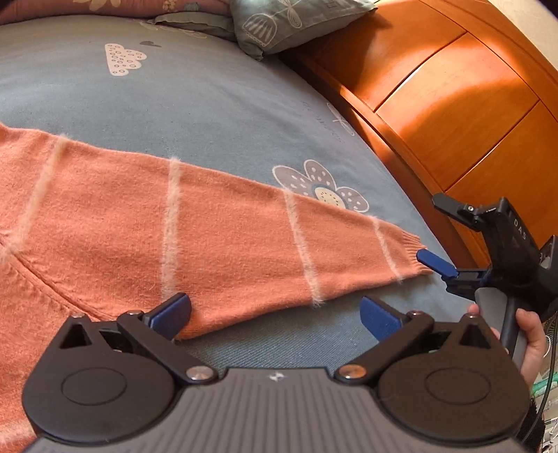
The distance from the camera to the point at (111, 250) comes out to 132 millimetres.
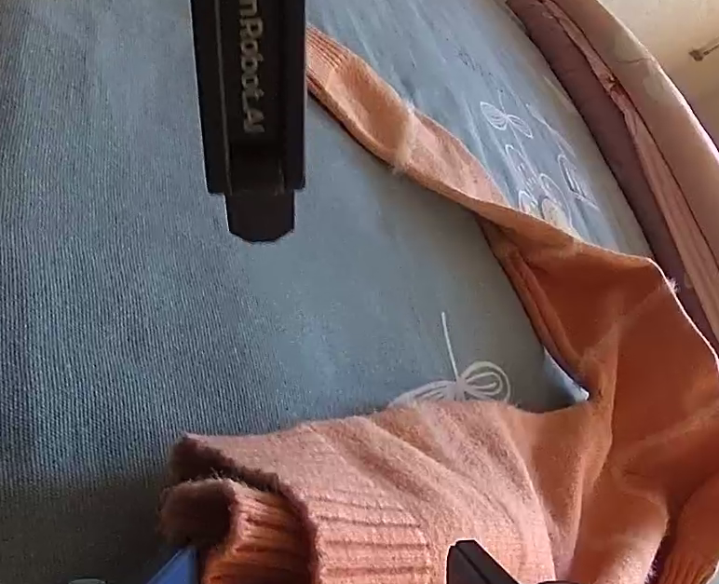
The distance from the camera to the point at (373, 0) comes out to 631 millimetres.
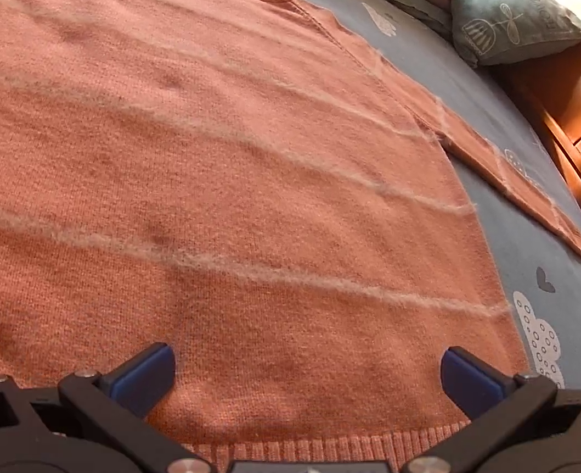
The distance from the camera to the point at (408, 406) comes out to 191 millimetres.
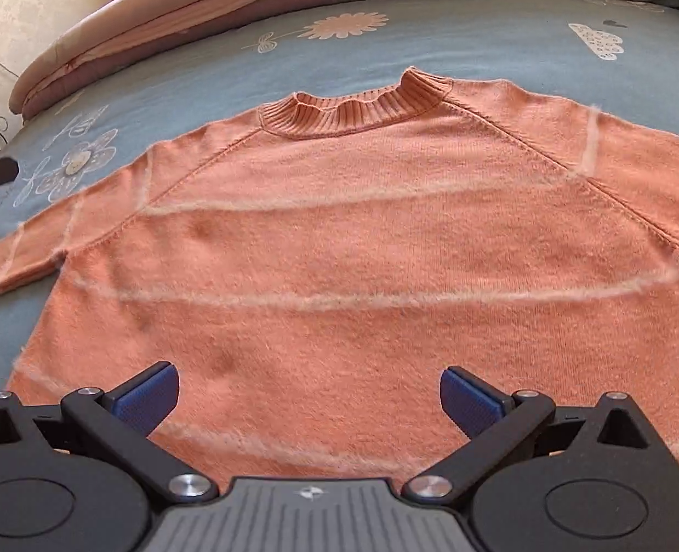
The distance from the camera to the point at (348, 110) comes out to 356 millimetres.
